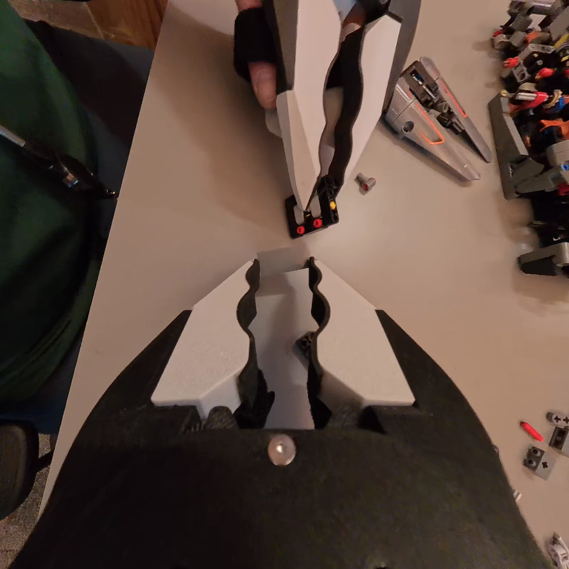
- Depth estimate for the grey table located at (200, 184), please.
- It's 18.3 centimeters away.
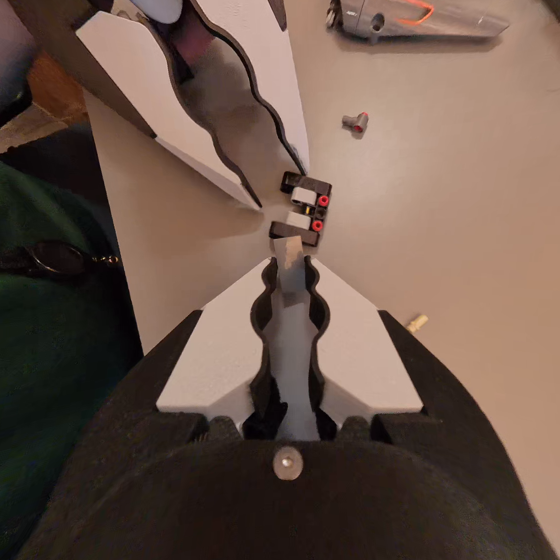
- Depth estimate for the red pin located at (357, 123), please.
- It's 16.1 centimeters away.
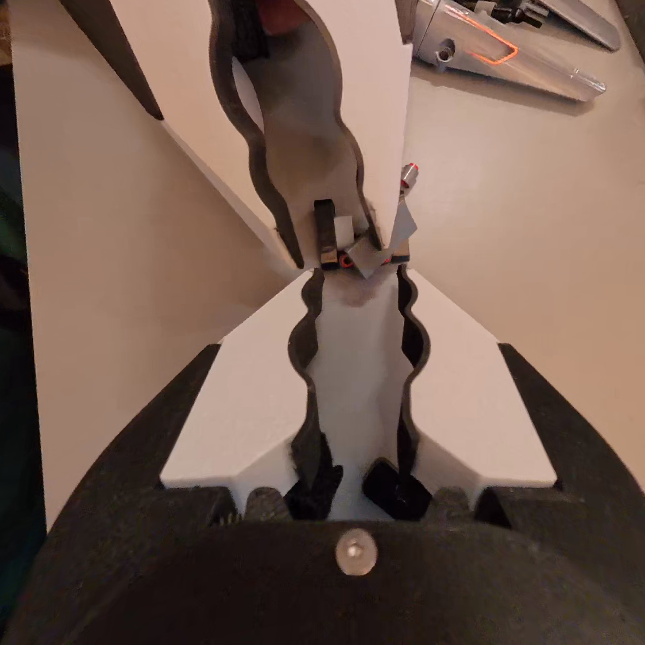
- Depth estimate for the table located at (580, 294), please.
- It's 14.7 centimeters away.
